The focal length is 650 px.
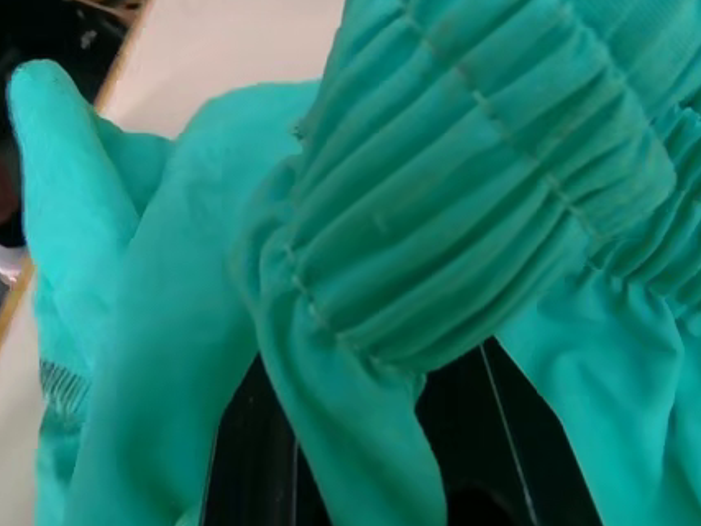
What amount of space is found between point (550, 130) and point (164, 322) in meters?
0.064

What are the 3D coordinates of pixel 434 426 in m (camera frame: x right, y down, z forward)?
(0.008, 0.016, 0.064)

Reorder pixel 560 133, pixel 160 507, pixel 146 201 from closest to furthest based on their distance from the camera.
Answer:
pixel 560 133, pixel 160 507, pixel 146 201

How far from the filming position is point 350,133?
2.33 inches

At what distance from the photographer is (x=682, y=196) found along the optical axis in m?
0.092

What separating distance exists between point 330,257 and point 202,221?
55mm

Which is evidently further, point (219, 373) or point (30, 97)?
point (30, 97)

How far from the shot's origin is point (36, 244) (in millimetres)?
125

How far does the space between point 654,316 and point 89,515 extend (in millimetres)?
87

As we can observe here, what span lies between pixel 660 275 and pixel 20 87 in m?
0.132

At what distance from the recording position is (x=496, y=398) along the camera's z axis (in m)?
0.067

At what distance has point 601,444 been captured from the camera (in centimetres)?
9.5

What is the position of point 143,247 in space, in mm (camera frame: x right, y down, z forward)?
(-35, -3, 108)

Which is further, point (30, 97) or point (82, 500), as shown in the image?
point (30, 97)

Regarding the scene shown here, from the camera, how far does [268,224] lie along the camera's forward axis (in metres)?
0.069

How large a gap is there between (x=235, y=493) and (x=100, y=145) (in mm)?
98

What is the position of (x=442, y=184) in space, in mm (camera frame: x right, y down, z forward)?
(8, -7, 56)

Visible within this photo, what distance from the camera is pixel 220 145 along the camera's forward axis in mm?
123

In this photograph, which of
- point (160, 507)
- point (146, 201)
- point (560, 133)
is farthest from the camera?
point (146, 201)

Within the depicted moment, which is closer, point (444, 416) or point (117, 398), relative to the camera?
point (444, 416)

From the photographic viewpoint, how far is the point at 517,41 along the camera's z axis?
54 mm

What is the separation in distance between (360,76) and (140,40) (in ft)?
0.623

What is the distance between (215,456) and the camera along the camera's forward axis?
62 millimetres
